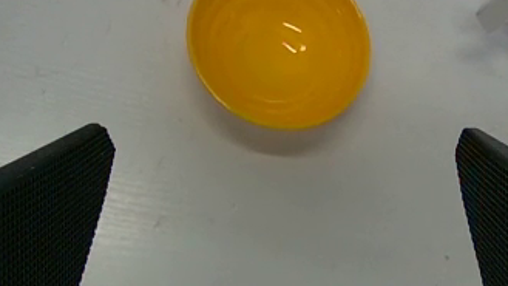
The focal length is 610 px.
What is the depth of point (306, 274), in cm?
40.3
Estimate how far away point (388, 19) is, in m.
0.492
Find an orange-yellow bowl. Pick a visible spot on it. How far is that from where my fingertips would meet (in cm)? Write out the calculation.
Where the fingertips would meet: pixel (281, 139), depth ≈ 14.9 cm
Orange-yellow bowl: pixel (278, 36), depth ≈ 43.4 cm
Ahead = object depth - fingertip depth = 43.4 - 14.9 = 28.5 cm
Right of the fingertips ≈ -1.3 cm
Down from the fingertips ≈ -4.0 cm
Distance = √(ahead² + right² + down²) = √(28.5² + (-1.3)² + (-4.0)²) = 28.8 cm
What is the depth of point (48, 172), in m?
0.114
